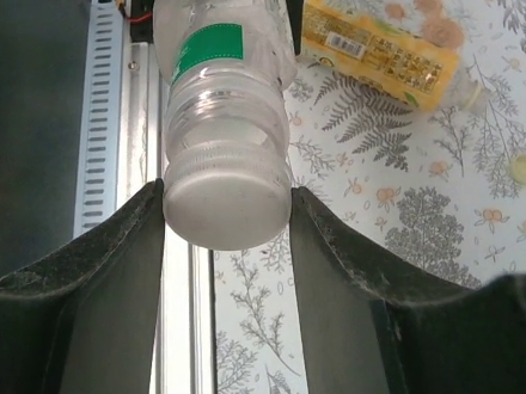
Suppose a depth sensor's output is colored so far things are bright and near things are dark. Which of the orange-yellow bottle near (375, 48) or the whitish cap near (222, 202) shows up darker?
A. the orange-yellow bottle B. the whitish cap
B. the whitish cap

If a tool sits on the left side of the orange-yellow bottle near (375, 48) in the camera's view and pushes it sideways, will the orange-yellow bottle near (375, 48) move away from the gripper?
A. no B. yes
B. yes

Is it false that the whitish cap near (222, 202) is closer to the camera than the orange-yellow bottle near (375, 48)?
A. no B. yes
A. no

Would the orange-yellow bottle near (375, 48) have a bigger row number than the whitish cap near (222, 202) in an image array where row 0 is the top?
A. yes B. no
B. no

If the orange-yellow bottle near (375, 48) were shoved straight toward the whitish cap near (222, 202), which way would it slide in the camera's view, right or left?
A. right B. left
B. left

